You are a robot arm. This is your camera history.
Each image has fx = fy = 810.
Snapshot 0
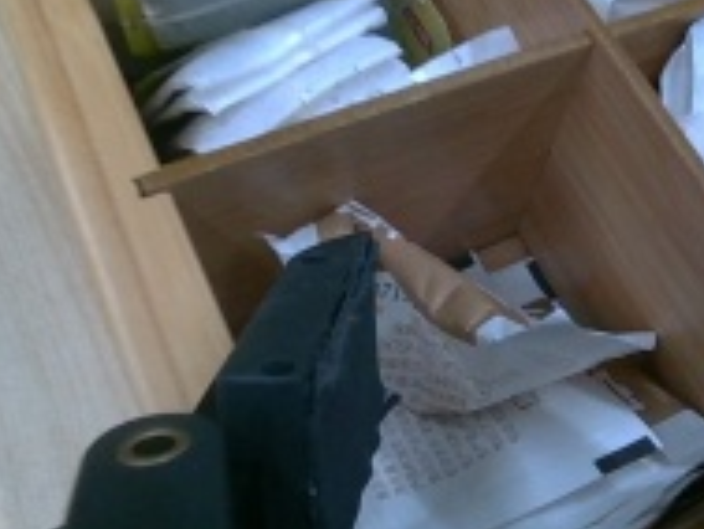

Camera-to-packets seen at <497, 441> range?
About 12.0 centimeters.

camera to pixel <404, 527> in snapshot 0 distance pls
About 11.0 centimeters.

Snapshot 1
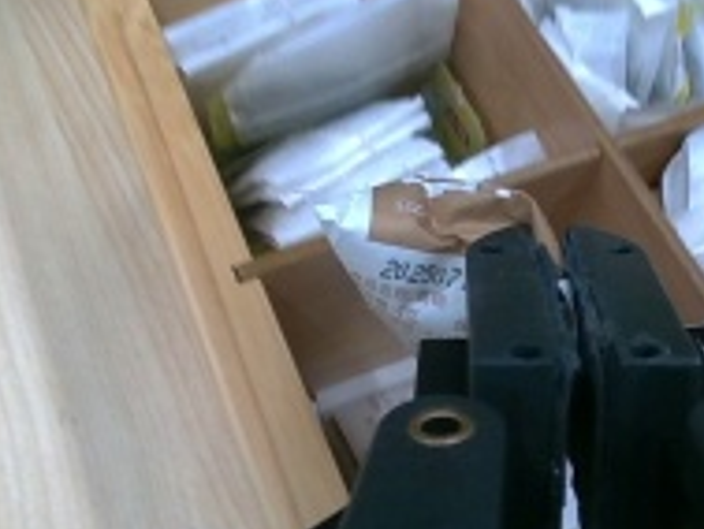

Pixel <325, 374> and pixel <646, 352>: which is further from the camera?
Pixel <325, 374>.

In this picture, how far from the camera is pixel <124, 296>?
About 21.9 centimeters.

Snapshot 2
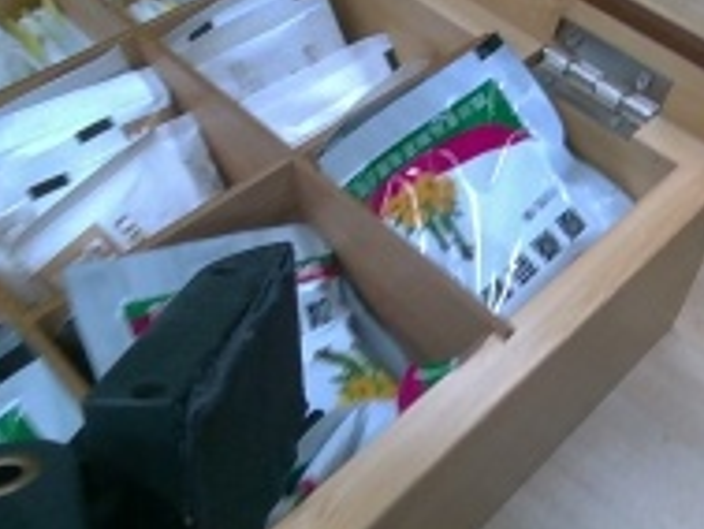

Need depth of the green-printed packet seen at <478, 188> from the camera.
About 21.5 centimeters.

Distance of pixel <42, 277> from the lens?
About 19.6 centimeters.

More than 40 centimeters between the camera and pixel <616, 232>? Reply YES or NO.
NO.

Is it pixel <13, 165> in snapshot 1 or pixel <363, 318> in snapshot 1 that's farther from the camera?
Pixel <13, 165> in snapshot 1.

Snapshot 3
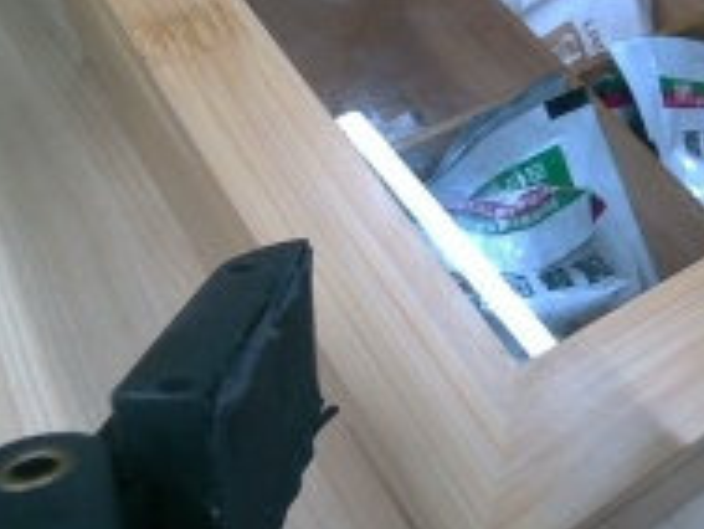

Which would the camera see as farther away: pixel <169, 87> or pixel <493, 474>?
Pixel <169, 87>.

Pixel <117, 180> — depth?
About 26.1 centimeters.

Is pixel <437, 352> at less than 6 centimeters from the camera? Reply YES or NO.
NO.

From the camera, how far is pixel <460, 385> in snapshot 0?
About 12.1 centimeters.

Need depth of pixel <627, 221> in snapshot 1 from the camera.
About 14.7 centimeters.

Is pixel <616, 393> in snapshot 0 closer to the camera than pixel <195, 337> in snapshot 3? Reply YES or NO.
NO.

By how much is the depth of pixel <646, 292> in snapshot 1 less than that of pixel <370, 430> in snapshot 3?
3.4 centimeters.

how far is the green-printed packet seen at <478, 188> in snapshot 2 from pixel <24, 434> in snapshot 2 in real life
About 11.9 centimeters.

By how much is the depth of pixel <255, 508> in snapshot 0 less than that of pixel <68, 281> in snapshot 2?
10.1 centimeters.

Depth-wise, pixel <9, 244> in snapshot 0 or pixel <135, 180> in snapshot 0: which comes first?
Pixel <135, 180> in snapshot 0.

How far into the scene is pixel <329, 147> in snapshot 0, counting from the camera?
About 11.9 centimeters.

